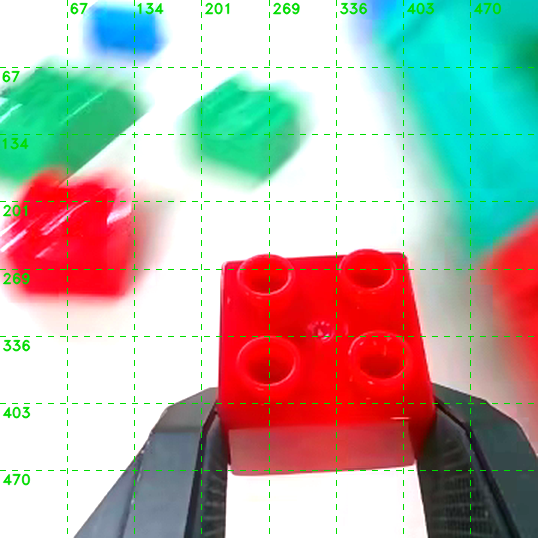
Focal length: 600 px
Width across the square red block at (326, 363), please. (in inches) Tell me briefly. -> Somewhere near 1.2 inches.
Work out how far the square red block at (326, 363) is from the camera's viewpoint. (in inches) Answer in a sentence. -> That's 3.5 inches.
